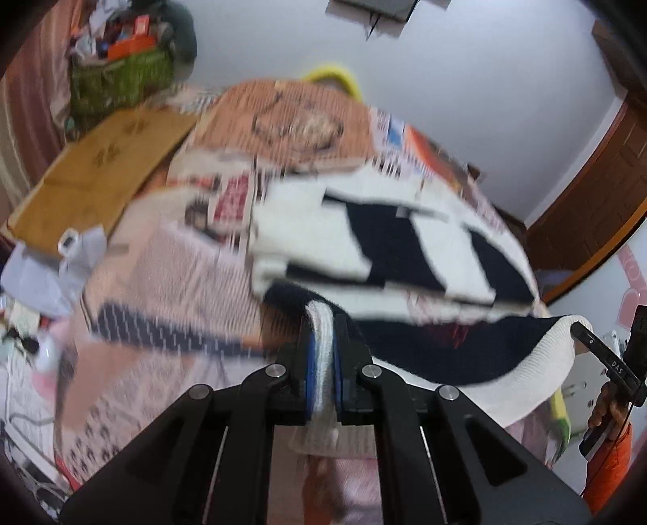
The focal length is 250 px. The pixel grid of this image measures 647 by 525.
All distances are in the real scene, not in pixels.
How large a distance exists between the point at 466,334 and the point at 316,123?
0.540 metres

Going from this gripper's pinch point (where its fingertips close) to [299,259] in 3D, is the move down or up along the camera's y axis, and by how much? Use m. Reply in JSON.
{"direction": "up", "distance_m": 0.037}

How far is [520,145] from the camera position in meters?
1.265

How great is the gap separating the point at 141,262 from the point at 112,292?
0.048 metres

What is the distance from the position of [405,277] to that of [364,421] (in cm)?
21.6

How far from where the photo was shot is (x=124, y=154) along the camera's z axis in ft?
1.225

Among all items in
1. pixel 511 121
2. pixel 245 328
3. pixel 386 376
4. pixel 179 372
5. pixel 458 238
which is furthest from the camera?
pixel 511 121

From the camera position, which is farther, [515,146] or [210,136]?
[515,146]

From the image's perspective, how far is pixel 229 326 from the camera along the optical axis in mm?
212

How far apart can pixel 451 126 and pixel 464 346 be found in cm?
159.6

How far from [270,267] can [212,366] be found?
10.6 centimetres

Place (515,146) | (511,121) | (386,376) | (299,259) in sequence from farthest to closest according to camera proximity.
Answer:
(515,146), (511,121), (299,259), (386,376)

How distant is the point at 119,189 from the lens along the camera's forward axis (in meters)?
0.330

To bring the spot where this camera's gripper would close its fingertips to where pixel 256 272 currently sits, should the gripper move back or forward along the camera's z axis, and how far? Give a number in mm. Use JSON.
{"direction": "forward", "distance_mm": 100}

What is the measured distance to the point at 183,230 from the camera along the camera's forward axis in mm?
250

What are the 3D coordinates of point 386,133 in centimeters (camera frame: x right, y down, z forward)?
(17.2, -35.4, 61.2)

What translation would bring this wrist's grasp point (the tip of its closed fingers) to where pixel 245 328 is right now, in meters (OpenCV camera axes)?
(-0.073, 0.027, 0.086)

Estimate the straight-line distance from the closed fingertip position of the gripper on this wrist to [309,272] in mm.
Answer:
117

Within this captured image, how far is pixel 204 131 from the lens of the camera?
436 millimetres

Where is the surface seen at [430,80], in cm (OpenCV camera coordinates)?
(60.8, -104.7, 105.9)

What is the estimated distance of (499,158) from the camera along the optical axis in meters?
1.406

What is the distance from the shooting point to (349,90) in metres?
1.166

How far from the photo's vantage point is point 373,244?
0.280m

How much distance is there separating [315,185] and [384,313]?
0.216 m

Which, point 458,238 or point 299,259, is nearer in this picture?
point 299,259

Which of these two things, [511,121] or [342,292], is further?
[511,121]

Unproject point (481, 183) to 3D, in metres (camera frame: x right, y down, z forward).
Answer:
(1.237, -0.618, 1.621)
